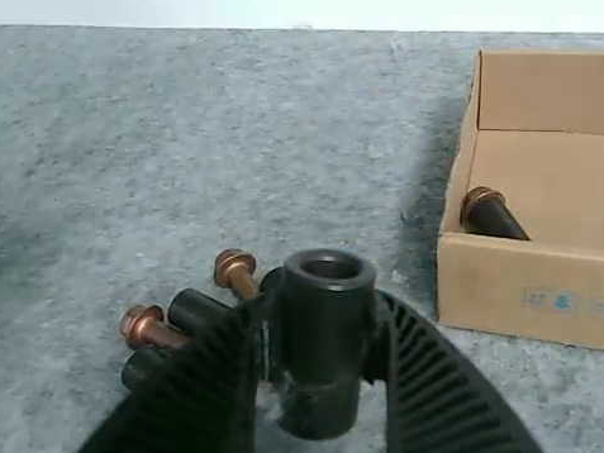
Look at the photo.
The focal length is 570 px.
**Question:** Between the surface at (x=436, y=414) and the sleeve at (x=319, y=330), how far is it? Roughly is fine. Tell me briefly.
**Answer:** About 1 in apart.

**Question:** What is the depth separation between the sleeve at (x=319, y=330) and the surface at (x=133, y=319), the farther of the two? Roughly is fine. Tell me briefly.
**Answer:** About 6 in further away.

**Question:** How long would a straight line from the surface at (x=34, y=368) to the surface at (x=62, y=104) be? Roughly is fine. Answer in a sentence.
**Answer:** I'd say 9 in.

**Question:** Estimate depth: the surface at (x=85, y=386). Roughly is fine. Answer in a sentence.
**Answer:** It's roughly 10 in from the lens.

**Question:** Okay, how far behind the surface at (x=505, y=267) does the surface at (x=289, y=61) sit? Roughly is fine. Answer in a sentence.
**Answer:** That's about 9 in.

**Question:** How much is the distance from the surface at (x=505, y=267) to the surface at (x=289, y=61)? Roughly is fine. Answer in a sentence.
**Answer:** It's about 11 in.

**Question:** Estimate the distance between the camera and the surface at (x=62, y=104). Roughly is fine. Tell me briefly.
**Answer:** Approximately 17 in.

